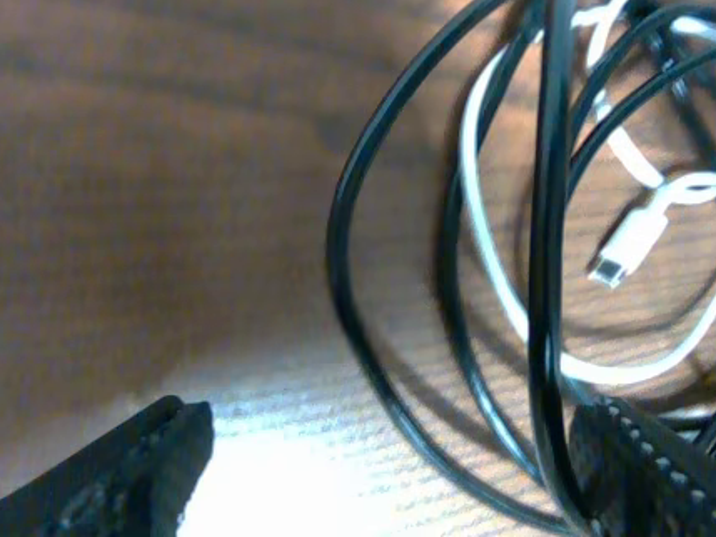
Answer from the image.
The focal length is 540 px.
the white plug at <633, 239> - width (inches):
0.5
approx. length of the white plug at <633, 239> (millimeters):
28
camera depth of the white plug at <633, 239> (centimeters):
15.3
